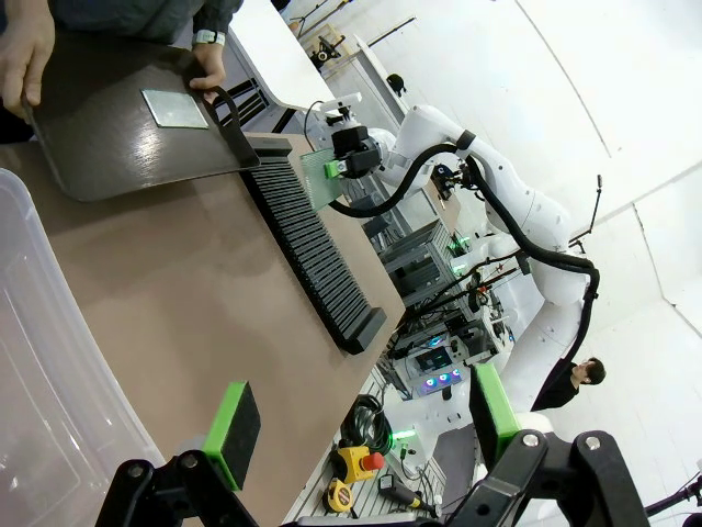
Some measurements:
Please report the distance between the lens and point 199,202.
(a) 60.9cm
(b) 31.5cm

(a)

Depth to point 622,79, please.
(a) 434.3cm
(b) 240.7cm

(b)

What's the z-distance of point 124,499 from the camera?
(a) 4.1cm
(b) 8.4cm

(b)

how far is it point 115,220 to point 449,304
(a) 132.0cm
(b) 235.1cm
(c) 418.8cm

(b)

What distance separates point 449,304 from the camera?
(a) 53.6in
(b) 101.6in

(b)

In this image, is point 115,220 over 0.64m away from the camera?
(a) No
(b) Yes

(a)

